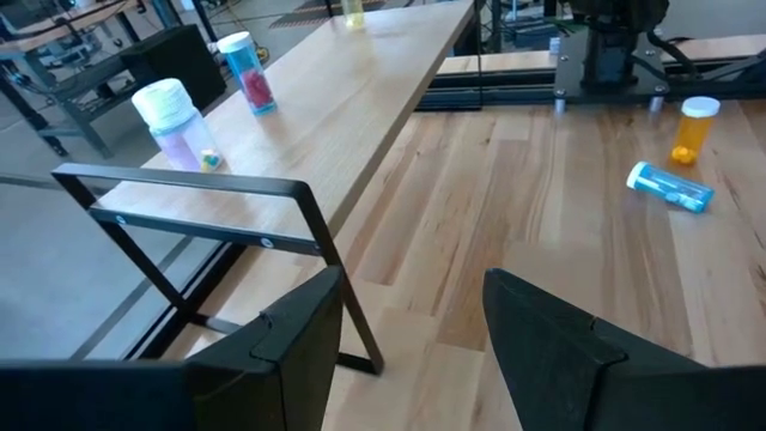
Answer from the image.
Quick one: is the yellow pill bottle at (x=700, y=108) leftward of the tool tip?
no
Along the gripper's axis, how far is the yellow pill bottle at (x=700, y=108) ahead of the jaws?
10.5 in
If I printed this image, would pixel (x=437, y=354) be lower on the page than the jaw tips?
yes
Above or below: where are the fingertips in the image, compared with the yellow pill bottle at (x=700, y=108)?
below
